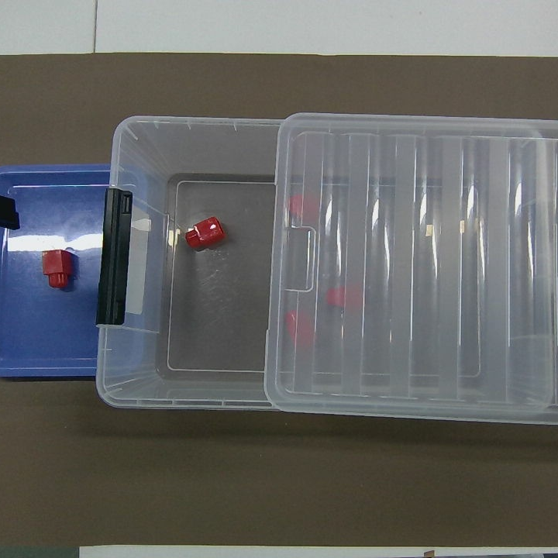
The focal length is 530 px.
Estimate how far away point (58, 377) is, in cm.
82.6
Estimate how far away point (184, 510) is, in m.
0.814
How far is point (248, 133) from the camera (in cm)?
88.3
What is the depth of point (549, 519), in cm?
81.5
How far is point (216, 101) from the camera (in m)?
0.889
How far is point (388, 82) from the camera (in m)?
0.892
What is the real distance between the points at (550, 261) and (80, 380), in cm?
70.9
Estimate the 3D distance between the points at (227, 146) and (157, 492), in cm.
56.0
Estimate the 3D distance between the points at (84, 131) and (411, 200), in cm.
56.5
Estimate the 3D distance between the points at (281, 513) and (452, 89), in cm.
73.8
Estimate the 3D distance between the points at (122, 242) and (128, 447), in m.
0.339
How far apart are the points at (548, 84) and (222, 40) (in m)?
0.556
